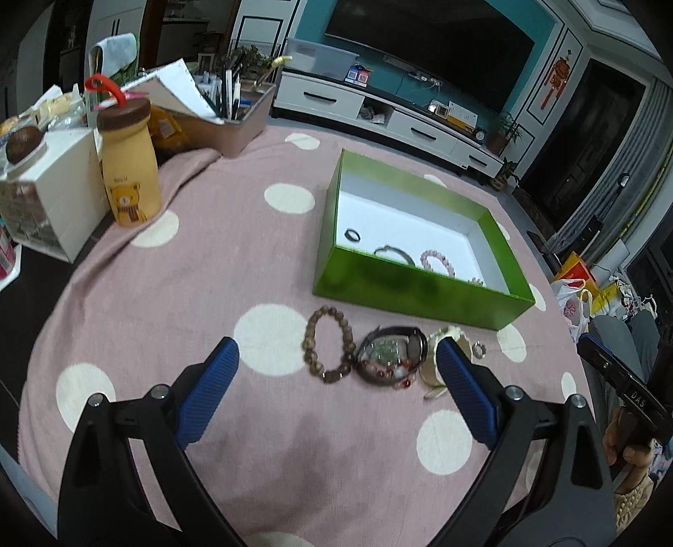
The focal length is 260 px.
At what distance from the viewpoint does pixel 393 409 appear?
204mm

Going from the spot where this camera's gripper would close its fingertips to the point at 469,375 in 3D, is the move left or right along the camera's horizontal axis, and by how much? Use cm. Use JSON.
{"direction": "right", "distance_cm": 4.8}

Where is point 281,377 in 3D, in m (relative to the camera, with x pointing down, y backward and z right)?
(0.091, -0.196, -0.045)

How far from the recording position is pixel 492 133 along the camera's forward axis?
1.922 metres

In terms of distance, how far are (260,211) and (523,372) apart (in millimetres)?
430

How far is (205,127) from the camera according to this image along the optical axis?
31.8cm

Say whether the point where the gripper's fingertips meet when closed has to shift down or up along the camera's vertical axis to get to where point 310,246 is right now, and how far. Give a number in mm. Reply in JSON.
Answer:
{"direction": "up", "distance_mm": 59}

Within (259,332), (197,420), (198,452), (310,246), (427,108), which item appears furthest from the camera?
(427,108)

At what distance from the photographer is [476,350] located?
27.7 centimetres

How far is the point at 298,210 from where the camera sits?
33.8 centimetres

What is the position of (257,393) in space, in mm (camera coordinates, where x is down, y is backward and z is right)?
(100, -181, -62)

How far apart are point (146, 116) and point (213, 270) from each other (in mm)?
181

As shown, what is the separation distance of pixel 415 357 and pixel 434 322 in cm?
7.3

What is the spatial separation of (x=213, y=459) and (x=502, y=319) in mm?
352

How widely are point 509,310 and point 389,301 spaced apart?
0.535 ft

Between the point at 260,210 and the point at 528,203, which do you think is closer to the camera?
the point at 260,210

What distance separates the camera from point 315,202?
1.180ft

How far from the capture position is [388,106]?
165.1cm

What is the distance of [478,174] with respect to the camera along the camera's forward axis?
6.955 feet

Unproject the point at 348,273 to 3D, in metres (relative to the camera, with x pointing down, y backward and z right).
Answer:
(0.006, -0.231, 0.011)

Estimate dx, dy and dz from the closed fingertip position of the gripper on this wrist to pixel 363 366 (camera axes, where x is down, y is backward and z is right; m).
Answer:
(0.051, -0.078, 0.024)

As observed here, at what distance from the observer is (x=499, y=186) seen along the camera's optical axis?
7.300 feet

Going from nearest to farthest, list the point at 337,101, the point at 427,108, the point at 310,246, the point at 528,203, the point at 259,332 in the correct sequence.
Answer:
the point at 259,332 → the point at 310,246 → the point at 337,101 → the point at 427,108 → the point at 528,203

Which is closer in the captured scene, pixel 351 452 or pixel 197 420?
pixel 197 420

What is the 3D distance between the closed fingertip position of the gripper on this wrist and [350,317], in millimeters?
128

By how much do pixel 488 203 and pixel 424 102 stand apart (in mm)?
1723

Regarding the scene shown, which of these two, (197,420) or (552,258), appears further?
(552,258)
